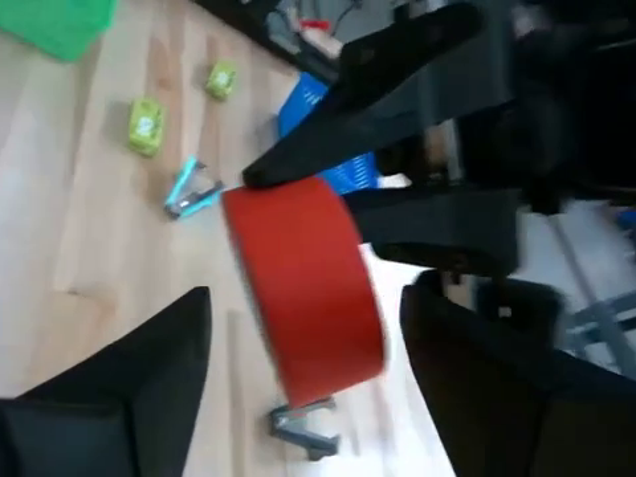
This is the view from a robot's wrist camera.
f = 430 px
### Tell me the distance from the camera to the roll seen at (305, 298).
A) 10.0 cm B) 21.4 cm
A

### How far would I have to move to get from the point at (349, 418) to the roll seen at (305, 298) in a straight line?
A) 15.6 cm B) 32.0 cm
B

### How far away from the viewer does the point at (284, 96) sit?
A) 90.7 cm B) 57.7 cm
B

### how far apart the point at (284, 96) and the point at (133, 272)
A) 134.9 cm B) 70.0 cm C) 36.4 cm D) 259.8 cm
C

